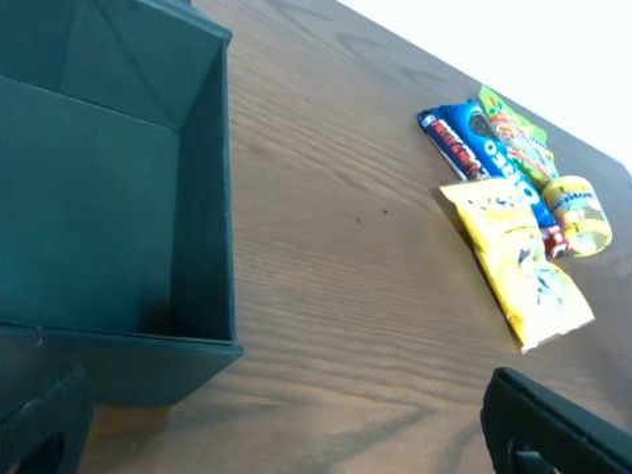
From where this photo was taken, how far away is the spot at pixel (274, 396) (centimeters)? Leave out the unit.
22.4
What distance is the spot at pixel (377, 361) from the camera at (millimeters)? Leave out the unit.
278
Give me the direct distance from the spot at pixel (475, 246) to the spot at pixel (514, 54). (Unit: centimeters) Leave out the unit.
47.5
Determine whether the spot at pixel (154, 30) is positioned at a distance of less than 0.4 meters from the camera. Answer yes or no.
yes
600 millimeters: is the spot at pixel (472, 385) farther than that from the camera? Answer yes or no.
no
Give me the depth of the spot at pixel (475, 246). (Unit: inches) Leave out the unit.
16.1
